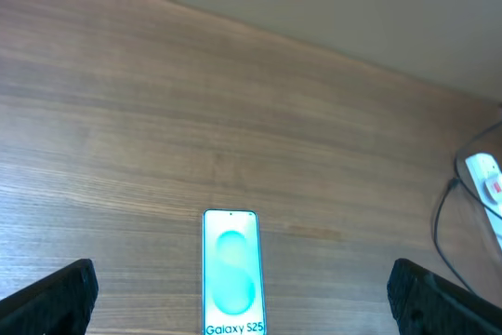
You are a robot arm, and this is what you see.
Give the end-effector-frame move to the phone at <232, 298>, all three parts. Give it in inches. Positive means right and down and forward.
(-0.5, +8.1, +6.6)
